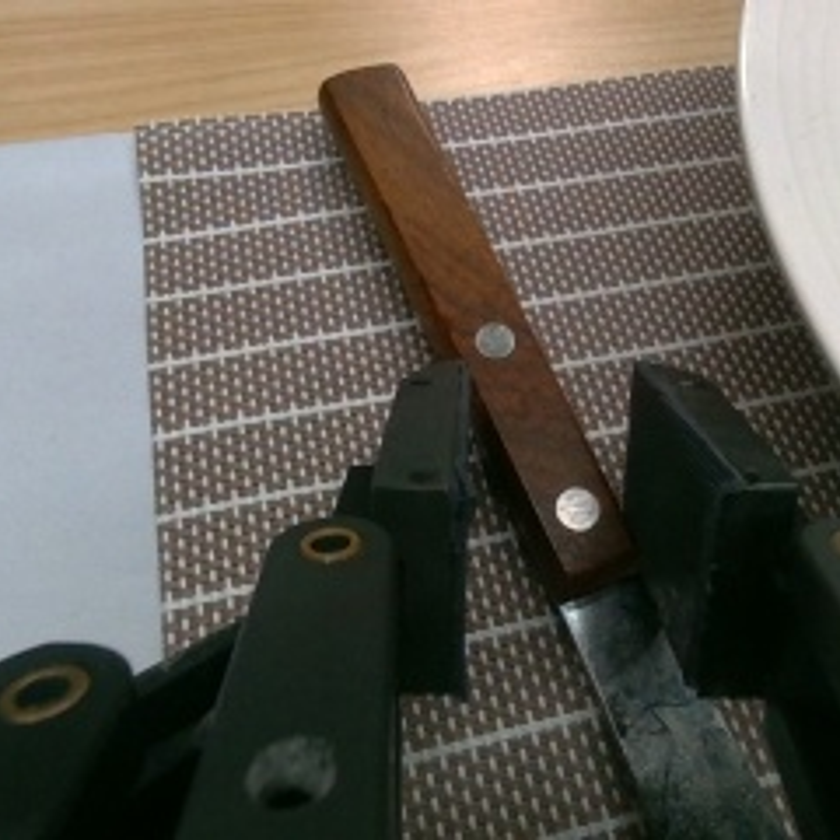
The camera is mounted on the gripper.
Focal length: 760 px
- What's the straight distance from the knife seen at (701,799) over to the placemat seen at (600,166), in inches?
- 4.2 inches
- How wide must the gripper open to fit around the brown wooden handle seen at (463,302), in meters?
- 0.014 meters
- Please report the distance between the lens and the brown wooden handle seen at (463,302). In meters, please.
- 0.114 meters
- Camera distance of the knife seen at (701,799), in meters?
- 0.091 meters
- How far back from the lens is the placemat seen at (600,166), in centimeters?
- 14.3 centimeters
